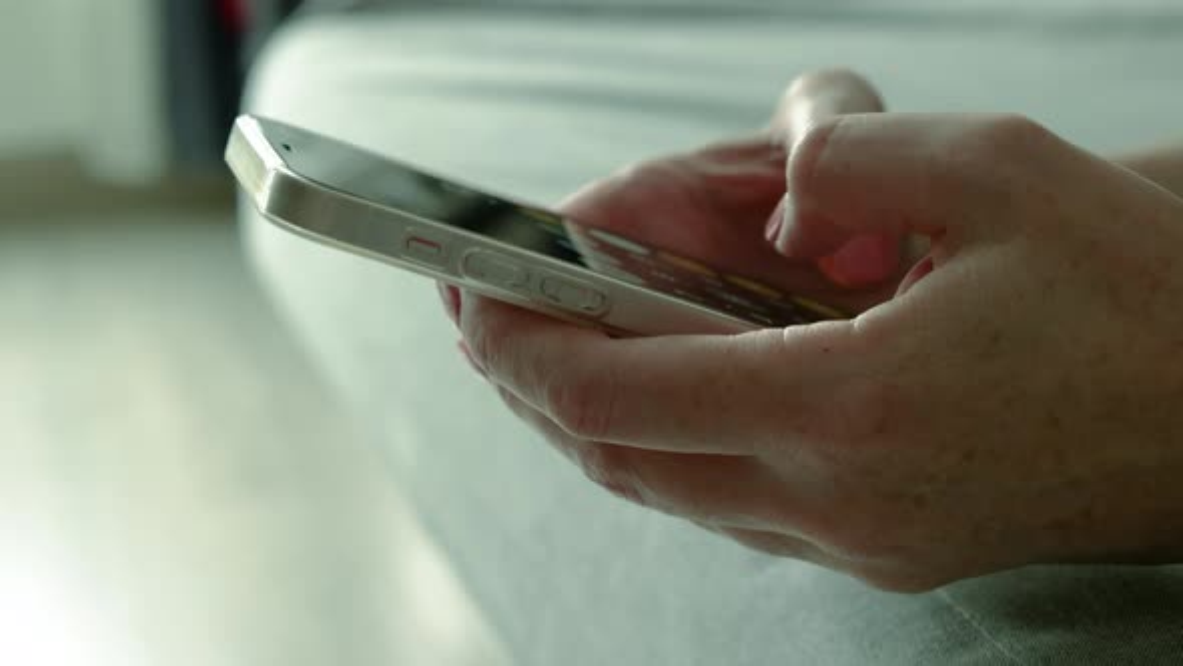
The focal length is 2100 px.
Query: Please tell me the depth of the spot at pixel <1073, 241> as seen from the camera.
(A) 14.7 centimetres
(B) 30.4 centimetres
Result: (B) 30.4 centimetres
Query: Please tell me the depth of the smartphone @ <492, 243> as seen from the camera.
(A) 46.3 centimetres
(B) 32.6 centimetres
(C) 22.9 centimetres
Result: (B) 32.6 centimetres
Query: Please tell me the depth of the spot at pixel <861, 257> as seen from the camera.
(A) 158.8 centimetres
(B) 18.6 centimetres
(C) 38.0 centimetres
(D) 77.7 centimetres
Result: (C) 38.0 centimetres
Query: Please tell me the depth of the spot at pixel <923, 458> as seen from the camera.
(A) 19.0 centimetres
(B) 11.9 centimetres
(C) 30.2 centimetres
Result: (C) 30.2 centimetres
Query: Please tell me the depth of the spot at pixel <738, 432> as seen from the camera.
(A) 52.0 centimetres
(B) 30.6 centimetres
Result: (B) 30.6 centimetres
